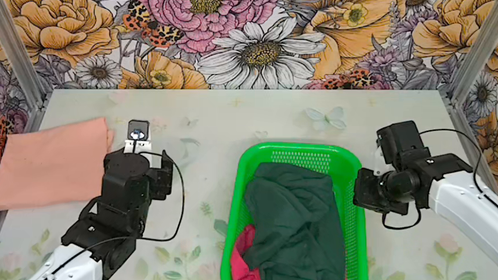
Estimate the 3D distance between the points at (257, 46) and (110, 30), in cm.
37.8
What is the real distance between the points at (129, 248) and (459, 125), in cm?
100.2
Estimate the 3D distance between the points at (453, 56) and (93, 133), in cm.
97.4
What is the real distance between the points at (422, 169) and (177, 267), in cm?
53.3
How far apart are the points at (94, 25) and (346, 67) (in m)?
0.67
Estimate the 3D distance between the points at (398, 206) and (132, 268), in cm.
54.3
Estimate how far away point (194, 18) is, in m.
1.09
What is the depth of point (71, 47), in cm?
115.9
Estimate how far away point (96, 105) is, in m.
1.25
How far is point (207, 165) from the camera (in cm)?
109.0
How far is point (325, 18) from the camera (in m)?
1.10
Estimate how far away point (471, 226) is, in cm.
55.8
